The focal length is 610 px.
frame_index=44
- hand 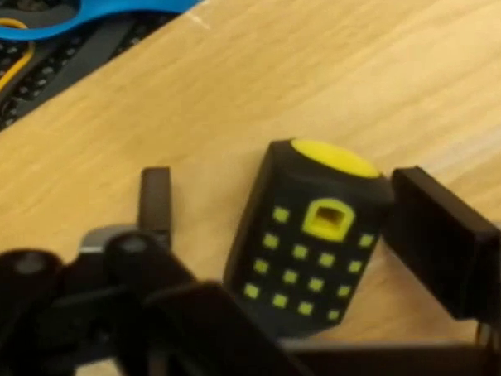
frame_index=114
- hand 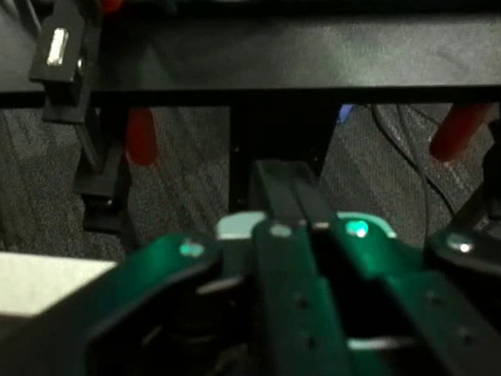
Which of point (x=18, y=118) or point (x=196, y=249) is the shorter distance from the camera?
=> point (x=196, y=249)
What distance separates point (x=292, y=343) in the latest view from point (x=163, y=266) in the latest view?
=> 1.4 inches
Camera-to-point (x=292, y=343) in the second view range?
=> 3.5 inches
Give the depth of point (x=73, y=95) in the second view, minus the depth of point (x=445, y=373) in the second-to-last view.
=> 9.8 inches
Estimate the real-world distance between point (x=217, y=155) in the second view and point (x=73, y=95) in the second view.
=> 36.9 inches
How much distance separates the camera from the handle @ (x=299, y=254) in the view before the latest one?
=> 5.9 inches
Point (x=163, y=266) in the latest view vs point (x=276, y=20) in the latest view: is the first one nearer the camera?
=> yes
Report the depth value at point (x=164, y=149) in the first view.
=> 6.9 inches
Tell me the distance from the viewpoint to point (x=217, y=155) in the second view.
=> 50.0 inches
